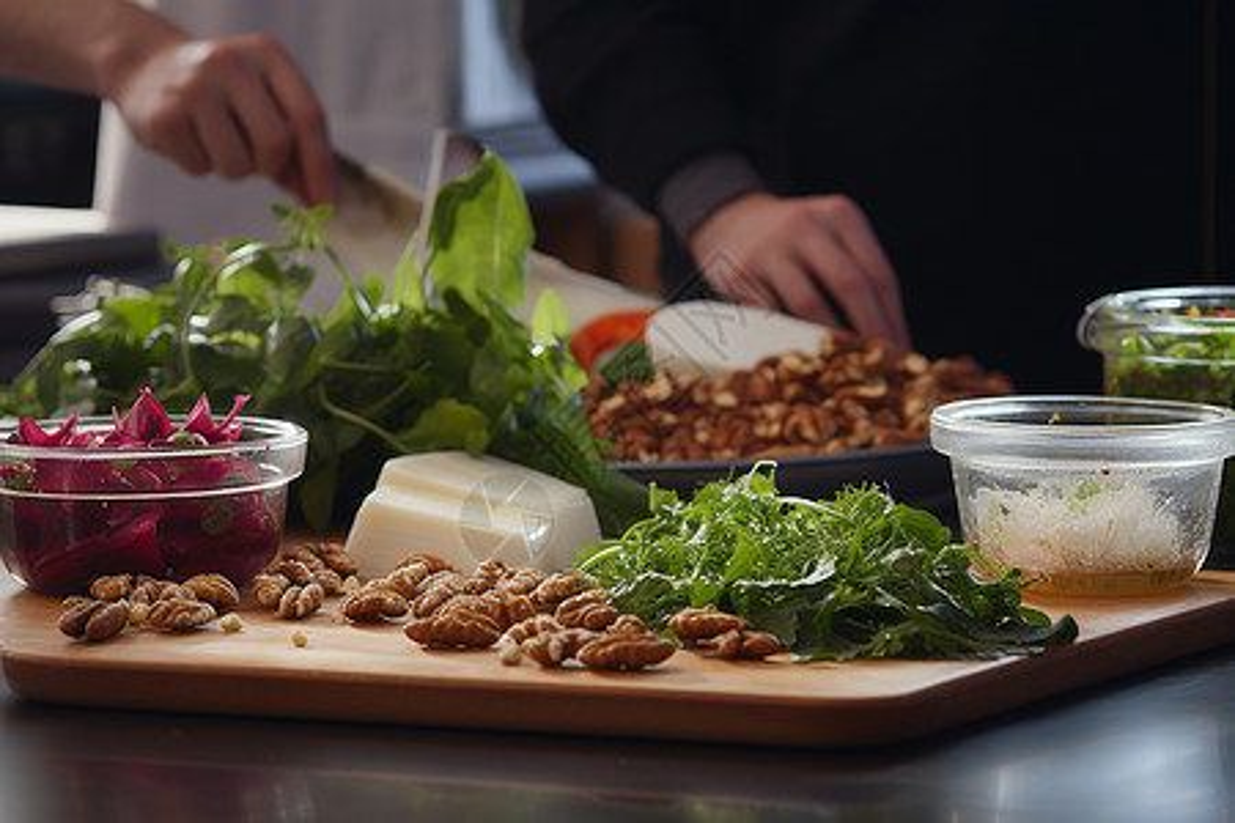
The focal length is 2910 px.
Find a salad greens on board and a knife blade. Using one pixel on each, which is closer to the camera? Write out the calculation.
Salad greens on board: at (819, 574), depth: about 115.1 cm
Knife blade: at (404, 220), depth: about 156.9 cm
Compare the depths: 115.1 < 156.9
Closer: salad greens on board
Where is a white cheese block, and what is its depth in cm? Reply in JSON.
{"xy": [470, 514], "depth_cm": 129.8}
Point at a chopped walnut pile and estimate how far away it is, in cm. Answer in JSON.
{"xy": [789, 404], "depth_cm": 143.2}
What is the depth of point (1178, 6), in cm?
182.5
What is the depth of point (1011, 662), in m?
1.11
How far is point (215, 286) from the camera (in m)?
1.45
